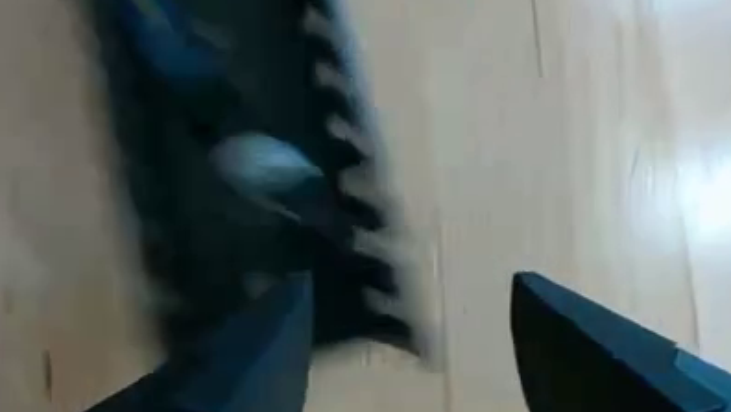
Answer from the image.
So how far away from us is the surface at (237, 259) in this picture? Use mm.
Approximately 156 millimetres
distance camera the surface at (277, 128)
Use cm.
Approximately 16.3 centimetres
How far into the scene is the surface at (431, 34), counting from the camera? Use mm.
Approximately 180 millimetres
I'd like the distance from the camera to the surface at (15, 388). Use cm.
Approximately 13.8 centimetres
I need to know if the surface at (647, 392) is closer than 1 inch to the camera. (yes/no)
No
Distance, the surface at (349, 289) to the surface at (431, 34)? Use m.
Approximately 0.079 metres
